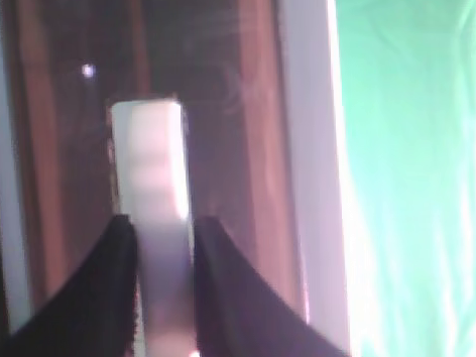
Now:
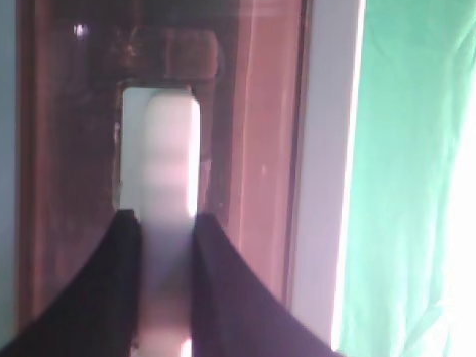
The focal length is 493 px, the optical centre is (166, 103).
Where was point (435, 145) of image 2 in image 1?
[455, 129]
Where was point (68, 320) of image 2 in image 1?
on the gripper
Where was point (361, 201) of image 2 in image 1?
[389, 194]
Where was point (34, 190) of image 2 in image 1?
[47, 214]
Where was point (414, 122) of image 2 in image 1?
[431, 108]
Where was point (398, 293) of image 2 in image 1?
[442, 285]
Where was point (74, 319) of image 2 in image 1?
on the gripper
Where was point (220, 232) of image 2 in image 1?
on the gripper
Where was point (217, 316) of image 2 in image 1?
on the gripper
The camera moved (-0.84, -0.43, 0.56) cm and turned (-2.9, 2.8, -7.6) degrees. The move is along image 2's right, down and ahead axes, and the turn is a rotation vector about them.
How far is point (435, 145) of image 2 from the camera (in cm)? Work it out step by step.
Match in image 1: (455, 129)
Lens distortion: small
Corrected for the turn = (455, 129) rotated by (2.9, -2.8, 7.6) degrees = (419, 139)
Shift in x = 419 - 435 = -16 px
Pixels from centre = 419 - 166 = 253 px
Depth = (focal length × move right - pixels from centre × move ahead) / shift = (493 × (-0.84) - 253 × 0.56) / (-16) = (-414.12 - 141.68) / (-16) = -555.8 / (-16) = 34.7 cm
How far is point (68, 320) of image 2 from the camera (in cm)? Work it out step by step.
Match in image 1: it moves with the camera, so can't triangulate
Estimated depth ≈ 7.3 cm
